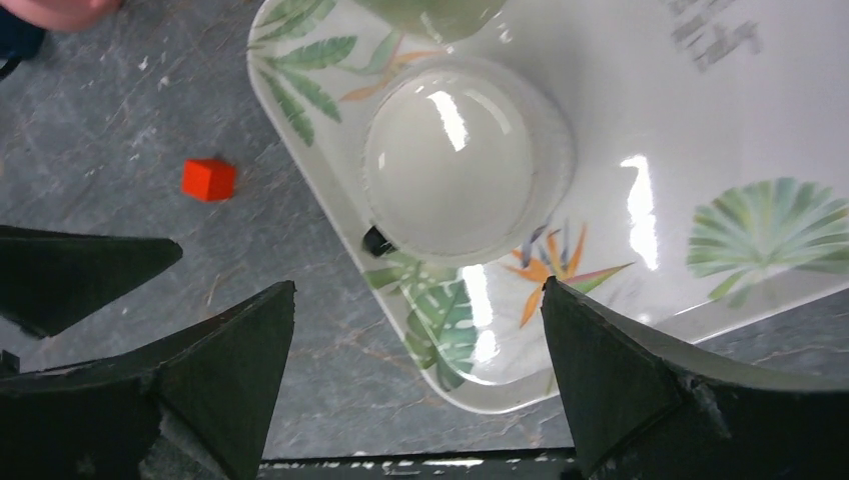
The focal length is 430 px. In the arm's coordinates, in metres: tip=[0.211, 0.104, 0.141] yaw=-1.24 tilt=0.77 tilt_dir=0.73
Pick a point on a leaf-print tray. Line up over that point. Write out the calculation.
Leaf-print tray: at (694, 232)
Spot straight below the gripper: (446, 268)
Offset right in the image ≈ 0.108 m
Offset up in the image ≈ 0.006 m
Image right, in the arm's axes = (cos(yaw), sin(yaw)) = (cos(-1.24), sin(-1.24)) = (0.325, -0.946)
Image up, in the arm's axes = (-sin(yaw), cos(yaw)) = (0.946, 0.325)
Move = offset right × image right + offset up × image up = 0.108 × (0.325, -0.946) + 0.006 × (0.946, 0.325) = (0.041, -0.100) m
New position = tip + move = (0.211, 0.104) + (0.041, -0.100) = (0.252, 0.004) m
Length of the move = √(0.041² + (-0.100)²) = 0.108 m
Lined up to begin with (within 0.02 m)? 0.108 ≥ 0.02, so no
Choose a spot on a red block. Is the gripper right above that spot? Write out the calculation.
Red block: at (207, 174)
Spot straight below the gripper: (446, 268)
Offset right in the image ≈ -0.204 m
Offset up in the image ≈ 0.034 m
Image right, in the arm's axes = (cos(yaw), sin(yaw)) = (cos(-1.24), sin(-1.24)) = (0.325, -0.946)
Image up, in the arm's axes = (-sin(yaw), cos(yaw)) = (0.946, 0.325)
Move = offset right × image right + offset up × image up = -0.204 × (0.325, -0.946) + 0.034 × (0.946, 0.325) = (-0.034, 0.204) m
New position = tip + move = (0.211, 0.104) + (-0.034, 0.204) = (0.177, 0.308) m
Length of the move = √((-0.034)² + 0.204²) = 0.207 m
Lined up (within 0.02 m)? 0.207 ≥ 0.02, so no
